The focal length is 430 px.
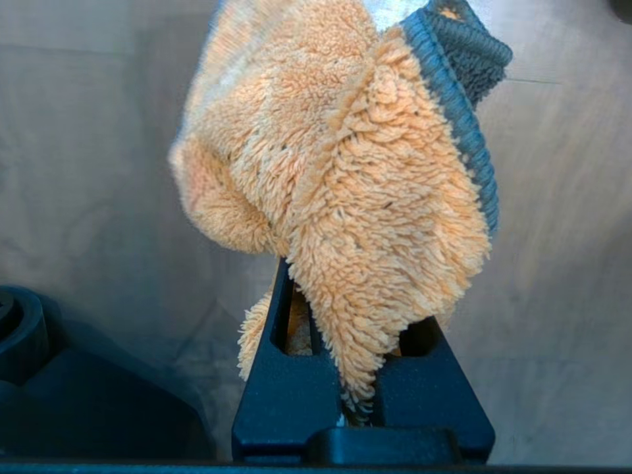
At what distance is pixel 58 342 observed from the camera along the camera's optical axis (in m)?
0.495

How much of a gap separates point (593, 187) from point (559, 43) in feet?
0.467

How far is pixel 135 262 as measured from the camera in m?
0.451

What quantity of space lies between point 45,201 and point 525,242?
49.7 centimetres

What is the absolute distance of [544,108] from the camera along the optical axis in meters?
0.388

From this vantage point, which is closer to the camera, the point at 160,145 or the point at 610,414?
the point at 160,145

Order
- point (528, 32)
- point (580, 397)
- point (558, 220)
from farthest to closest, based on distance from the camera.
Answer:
point (580, 397), point (558, 220), point (528, 32)

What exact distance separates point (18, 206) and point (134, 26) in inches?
8.83

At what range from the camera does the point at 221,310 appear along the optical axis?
0.477 meters

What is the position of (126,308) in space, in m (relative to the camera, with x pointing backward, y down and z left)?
(-0.475, 0.082, 0.218)

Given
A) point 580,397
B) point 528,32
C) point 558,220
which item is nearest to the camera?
point 528,32

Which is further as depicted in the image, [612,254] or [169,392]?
[169,392]

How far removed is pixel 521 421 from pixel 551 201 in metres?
0.290

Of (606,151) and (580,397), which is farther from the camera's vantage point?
(580,397)

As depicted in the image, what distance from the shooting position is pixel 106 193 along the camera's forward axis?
418 mm

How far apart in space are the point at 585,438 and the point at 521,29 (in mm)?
501

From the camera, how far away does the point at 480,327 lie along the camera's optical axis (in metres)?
0.485

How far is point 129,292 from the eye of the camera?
46.7cm

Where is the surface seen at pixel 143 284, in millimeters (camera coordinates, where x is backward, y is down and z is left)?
(-462, 53, 193)

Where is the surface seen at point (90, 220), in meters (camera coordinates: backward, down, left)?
(-0.430, -0.017, 0.236)

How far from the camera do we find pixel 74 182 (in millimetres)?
413

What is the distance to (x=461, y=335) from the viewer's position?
494mm

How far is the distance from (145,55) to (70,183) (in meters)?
0.152
